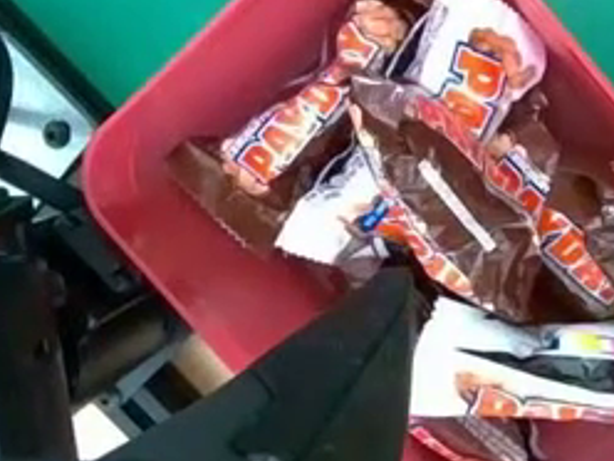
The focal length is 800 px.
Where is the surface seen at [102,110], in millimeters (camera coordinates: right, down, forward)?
(-69, -42, 292)

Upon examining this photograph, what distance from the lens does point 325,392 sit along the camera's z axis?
0.236 feet

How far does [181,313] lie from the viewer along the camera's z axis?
0.261 metres

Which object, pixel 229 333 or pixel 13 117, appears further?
pixel 13 117

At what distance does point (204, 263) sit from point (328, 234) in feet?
0.135

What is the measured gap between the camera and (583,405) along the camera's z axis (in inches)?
8.25

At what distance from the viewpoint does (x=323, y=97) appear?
0.800 feet

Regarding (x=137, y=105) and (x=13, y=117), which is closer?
(x=137, y=105)

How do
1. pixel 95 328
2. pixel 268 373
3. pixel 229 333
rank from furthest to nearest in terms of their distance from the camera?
pixel 229 333
pixel 95 328
pixel 268 373

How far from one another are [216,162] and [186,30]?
0.184ft

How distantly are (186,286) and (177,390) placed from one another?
0.230ft

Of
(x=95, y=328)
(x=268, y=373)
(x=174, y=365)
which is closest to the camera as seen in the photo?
(x=268, y=373)

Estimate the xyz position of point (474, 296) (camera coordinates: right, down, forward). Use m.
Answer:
(0.045, 0.018, 0.214)

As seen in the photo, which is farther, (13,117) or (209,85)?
(13,117)

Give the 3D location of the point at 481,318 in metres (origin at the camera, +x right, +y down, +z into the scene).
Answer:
(0.049, 0.025, 0.222)

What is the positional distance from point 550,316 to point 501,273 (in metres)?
0.026

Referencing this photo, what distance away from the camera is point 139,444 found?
0.218 ft

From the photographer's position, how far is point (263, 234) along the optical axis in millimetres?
262

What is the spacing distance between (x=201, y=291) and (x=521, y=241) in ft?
0.320

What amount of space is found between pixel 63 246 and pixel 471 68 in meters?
0.122

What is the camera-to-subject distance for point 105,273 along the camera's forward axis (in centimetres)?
23.5

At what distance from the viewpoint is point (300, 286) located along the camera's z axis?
0.926ft

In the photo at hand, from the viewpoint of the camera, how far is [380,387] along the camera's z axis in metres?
0.084
